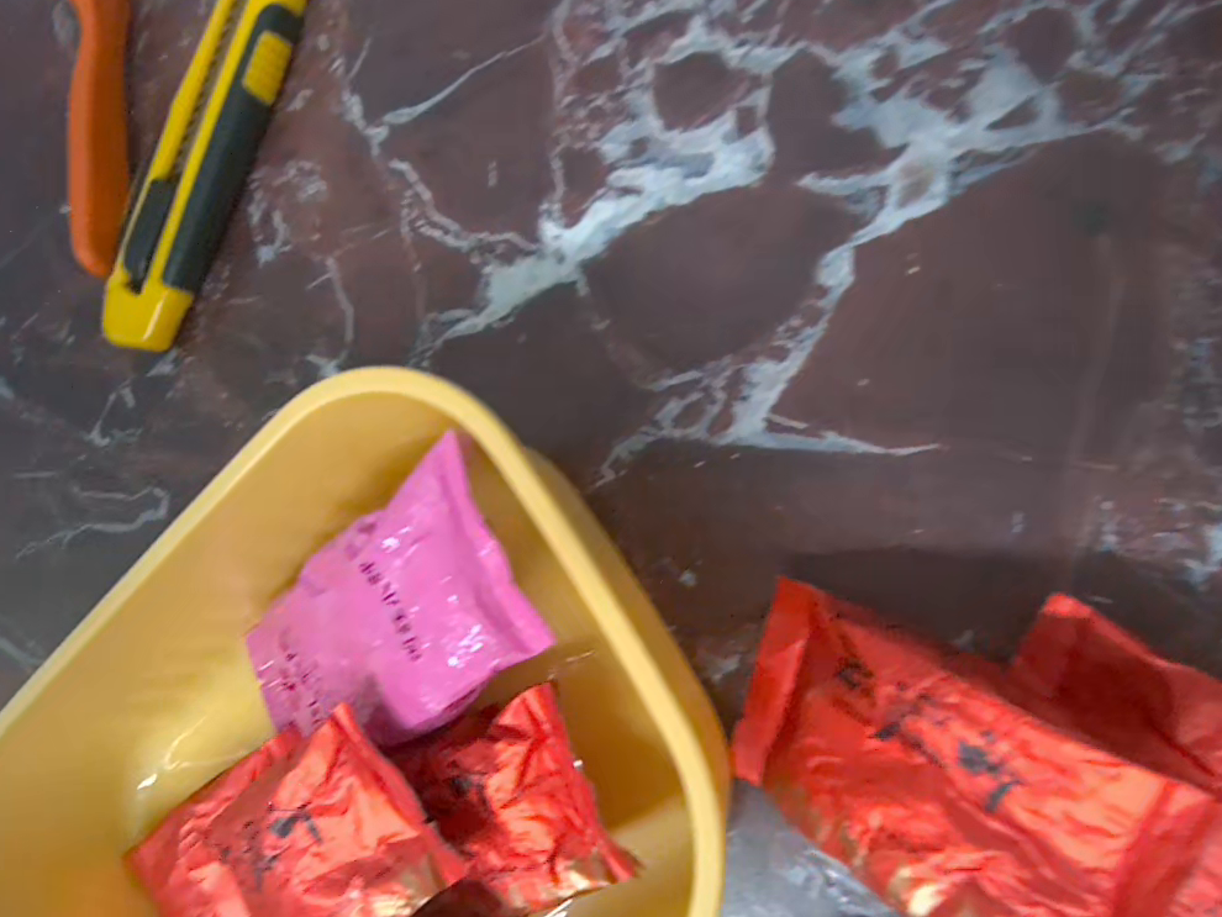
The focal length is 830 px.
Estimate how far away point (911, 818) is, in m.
0.191
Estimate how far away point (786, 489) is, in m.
0.231
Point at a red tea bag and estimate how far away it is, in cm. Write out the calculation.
Pixel: (1021, 838)
Opposite edges: (887, 901), (1007, 700)
Size in pixels = √((1007 − 887)² + (901 − 700)²) = 234 px
Actual size ≈ 5.2 cm
Distance from the camera = focal length × actual size ÷ size in pixels = 830 × 5.2 ÷ 234 = 18.4 cm
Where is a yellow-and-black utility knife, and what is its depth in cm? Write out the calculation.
Pixel: (182, 210)
Opposite edges: (176, 97), (264, 133)
Size in pixels = √((264 − 176)² + (133 − 97)²) = 95 px
Actual size ≈ 3.3 cm
Distance from the camera = focal length × actual size ÷ size in pixels = 830 × 3.3 ÷ 95 = 28.8 cm
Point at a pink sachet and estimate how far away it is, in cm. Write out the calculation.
Pixel: (404, 617)
Opposite edges: (337, 538), (461, 710)
Size in pixels = √((461 − 337)² + (710 − 538)²) = 212 px
Actual size ≈ 5.3 cm
Distance from the camera = focal length × actual size ÷ size in pixels = 830 × 5.3 ÷ 212 = 20.8 cm
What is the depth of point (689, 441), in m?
0.241
